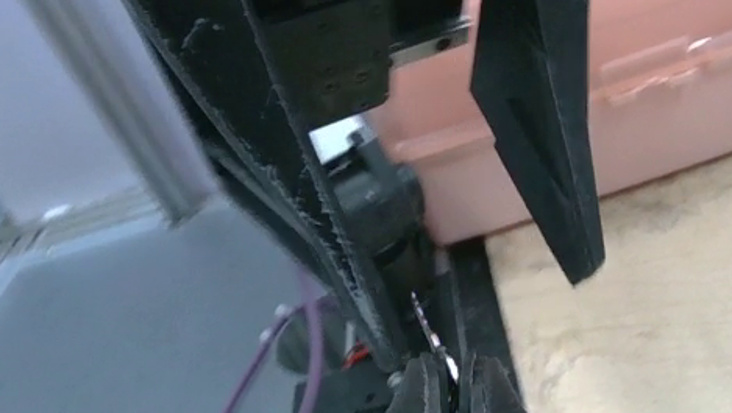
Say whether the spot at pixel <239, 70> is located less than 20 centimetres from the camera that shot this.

Yes.

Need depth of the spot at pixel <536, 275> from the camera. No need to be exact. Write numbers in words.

Fifty-three centimetres.

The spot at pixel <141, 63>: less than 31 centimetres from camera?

No.

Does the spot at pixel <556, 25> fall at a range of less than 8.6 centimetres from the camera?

No.

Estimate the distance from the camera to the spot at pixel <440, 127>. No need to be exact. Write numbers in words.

Fifty-two centimetres.

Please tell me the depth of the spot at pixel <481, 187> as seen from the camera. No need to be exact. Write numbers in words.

Fifty-five centimetres.

